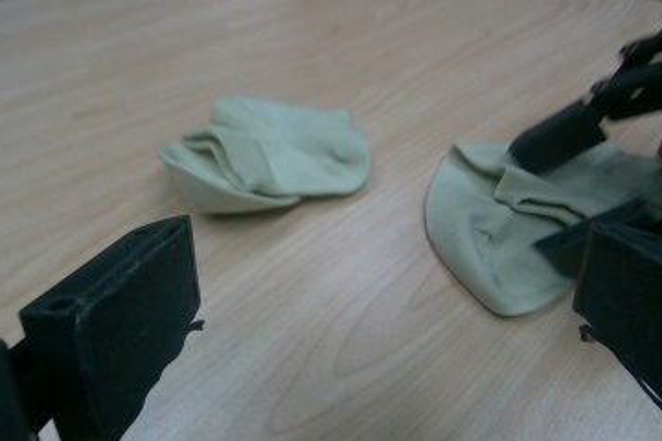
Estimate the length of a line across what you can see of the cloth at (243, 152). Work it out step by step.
True span ≈ 9.6 cm
Opposite edges: (166, 164), (362, 136)
Span in pixels = √((362 − 166)² + (164 − 136)²) = 198 px
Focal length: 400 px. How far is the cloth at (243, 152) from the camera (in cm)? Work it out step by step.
Distance = focal length × true span ÷ span in pixels = 400 × 9.6 ÷ 198 = 19.4 cm
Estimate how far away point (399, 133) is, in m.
0.241
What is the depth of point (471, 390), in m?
0.137
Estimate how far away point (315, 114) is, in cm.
23.0
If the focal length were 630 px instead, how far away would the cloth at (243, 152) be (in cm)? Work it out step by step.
Distance = focal length × true span ÷ span in pixels = 630 × 9.6 ÷ 198 = 30.5 cm
